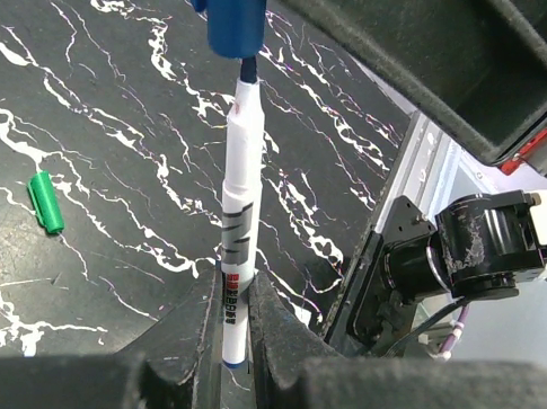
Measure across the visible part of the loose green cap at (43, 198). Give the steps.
Physical span ≈ 4.3 cm
Edge pixels: (35, 174), (56, 235)
Apparent span = √((56 - 35)² + (235 - 174)²) = 65 px
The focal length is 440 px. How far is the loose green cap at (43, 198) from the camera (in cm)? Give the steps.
Depth = focal length · physical span / apparent span = 440 · 4.3 / 65 = 29.1 cm
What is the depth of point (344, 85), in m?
0.544
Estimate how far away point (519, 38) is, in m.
0.093
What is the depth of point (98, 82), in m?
0.357
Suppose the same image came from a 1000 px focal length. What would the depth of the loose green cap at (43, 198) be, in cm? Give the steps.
Depth = focal length · physical span / apparent span = 1000 · 4.3 / 65 = 66.2 cm
